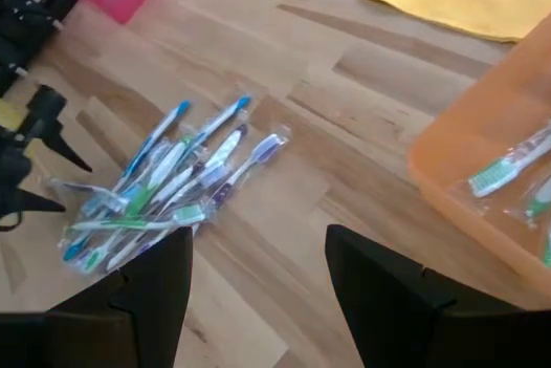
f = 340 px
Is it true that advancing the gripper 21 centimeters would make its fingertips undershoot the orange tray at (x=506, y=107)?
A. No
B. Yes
A.
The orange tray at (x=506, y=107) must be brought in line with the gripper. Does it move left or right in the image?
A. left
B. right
A.
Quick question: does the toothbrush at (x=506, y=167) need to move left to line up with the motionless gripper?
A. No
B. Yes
B.
